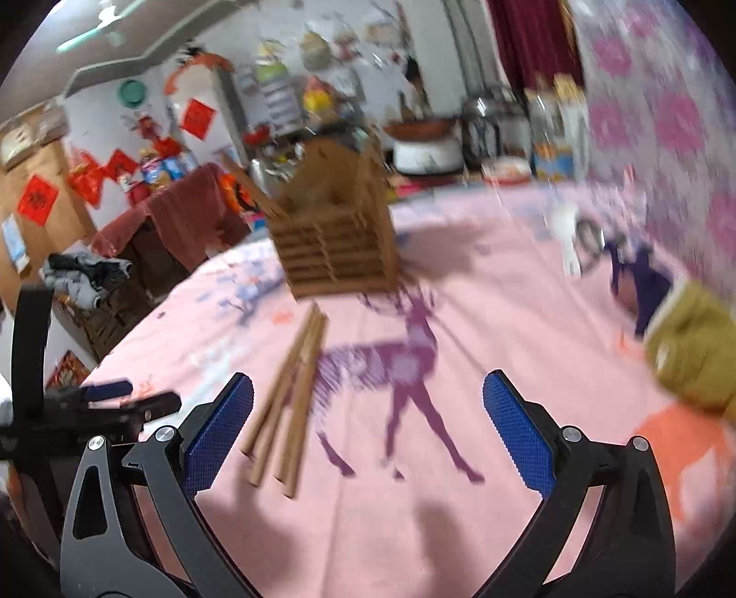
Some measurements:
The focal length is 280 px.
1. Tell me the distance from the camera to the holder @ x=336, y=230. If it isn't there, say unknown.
Around 32 centimetres
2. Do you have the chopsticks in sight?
Yes
